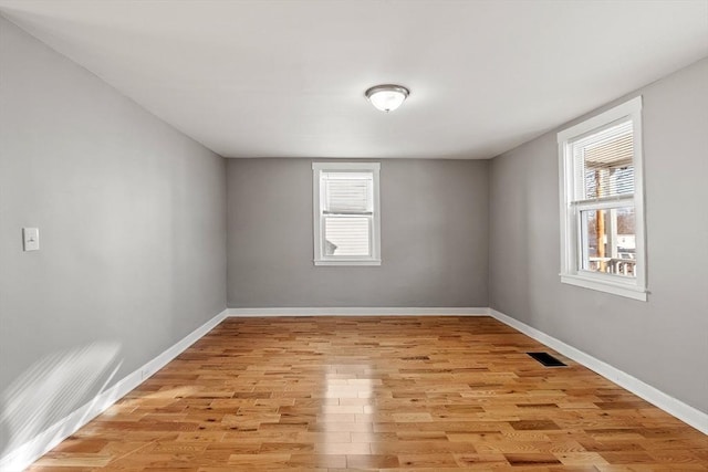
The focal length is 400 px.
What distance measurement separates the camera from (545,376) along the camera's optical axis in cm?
350

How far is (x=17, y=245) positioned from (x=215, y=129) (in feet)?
8.03

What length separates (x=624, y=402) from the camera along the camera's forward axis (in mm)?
2951

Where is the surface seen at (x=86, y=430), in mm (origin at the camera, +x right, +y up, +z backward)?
(-1746, -1272, -2596)

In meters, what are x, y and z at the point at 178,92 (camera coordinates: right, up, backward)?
(-1.39, 1.14, -3.14)

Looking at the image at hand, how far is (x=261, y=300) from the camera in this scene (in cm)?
595

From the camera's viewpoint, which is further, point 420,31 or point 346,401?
point 346,401

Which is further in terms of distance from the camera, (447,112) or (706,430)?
(447,112)

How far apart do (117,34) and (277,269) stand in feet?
13.3

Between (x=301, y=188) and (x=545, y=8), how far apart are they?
433cm

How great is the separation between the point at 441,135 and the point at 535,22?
245cm

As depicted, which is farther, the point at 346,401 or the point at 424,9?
the point at 346,401

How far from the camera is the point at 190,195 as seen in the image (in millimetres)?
4609

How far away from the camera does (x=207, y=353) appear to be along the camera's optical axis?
13.9ft

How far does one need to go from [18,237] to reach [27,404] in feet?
3.04

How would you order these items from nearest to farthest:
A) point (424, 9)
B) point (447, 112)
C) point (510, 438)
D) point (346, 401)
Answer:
point (424, 9)
point (510, 438)
point (346, 401)
point (447, 112)

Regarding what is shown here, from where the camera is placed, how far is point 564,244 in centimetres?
411

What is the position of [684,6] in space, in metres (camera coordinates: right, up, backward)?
(1.64, 1.14, -1.98)

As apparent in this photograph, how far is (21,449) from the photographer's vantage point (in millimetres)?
2164

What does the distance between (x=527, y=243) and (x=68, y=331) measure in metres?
4.67

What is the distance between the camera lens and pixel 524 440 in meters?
2.46

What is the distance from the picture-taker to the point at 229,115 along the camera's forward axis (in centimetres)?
374

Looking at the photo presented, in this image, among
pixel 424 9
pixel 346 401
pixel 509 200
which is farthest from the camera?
pixel 509 200
